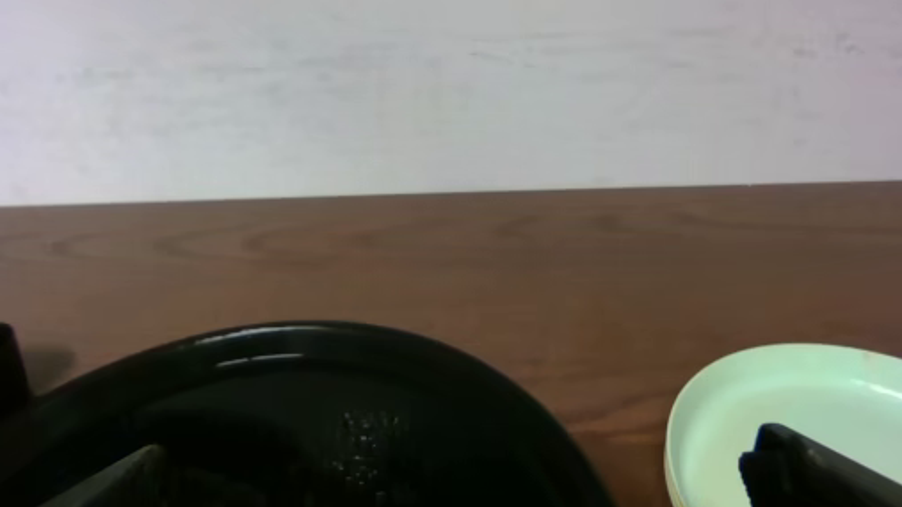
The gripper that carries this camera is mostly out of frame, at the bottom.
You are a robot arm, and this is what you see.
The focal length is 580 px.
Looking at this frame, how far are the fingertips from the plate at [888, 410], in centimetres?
About 31.3 cm from the plate at [888, 410].

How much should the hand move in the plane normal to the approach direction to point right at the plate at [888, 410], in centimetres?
Go 23.1 cm right and 12.0 cm down.

